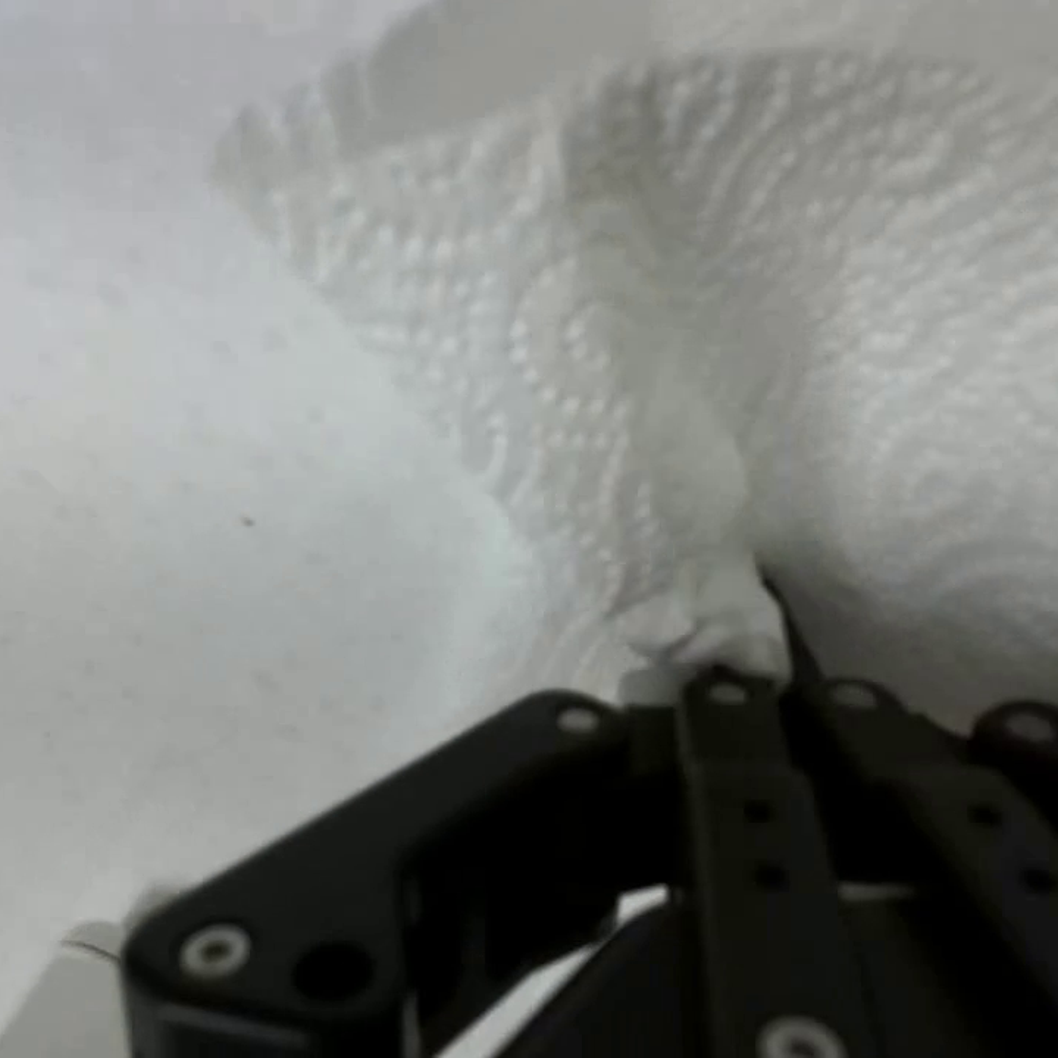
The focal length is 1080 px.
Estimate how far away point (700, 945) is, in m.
0.080
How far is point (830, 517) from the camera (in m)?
0.155
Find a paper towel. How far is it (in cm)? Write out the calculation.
Pixel: (894, 321)
Opposite edges: (815, 626), (958, 62)
Span in pixels = √((958 − 815)² + (626 − 62)²) = 582 px
Real span ≈ 8.0 cm
Depth = focal length × real span / span in pixels = 1080 × 8.0 / 582 = 14.8 cm
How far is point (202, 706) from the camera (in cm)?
22.4
